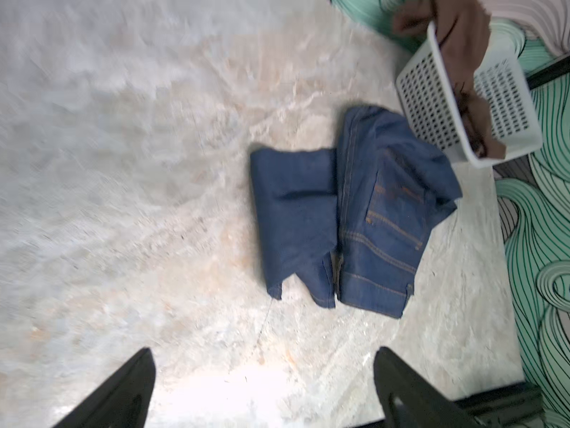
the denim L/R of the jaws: right
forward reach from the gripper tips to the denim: 26.3 cm
